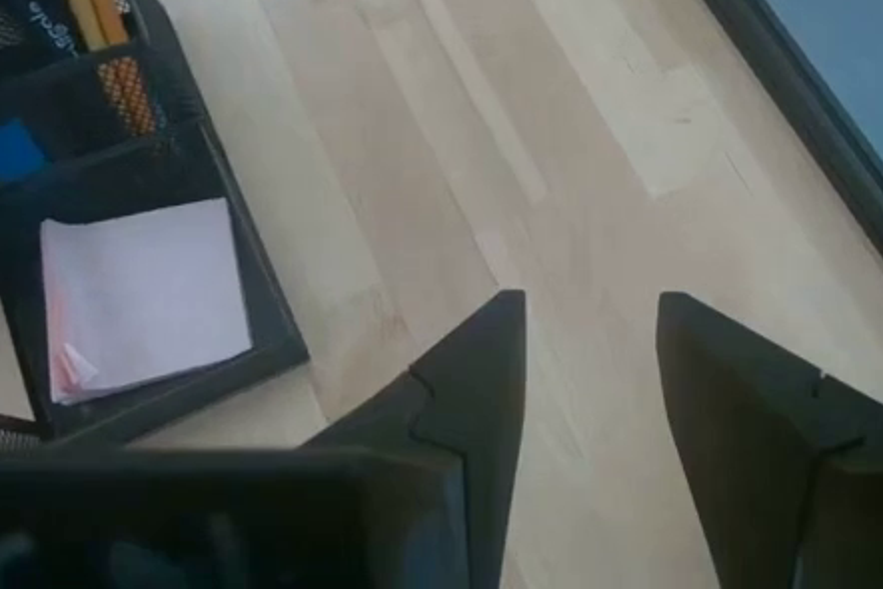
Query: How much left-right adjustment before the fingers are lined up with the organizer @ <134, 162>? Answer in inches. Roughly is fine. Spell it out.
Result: Seven inches left.
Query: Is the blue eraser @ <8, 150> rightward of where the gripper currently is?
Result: No.
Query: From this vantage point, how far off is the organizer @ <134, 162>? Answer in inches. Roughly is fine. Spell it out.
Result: Ten inches.
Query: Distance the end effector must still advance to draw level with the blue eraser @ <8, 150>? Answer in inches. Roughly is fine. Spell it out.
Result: Seven inches.
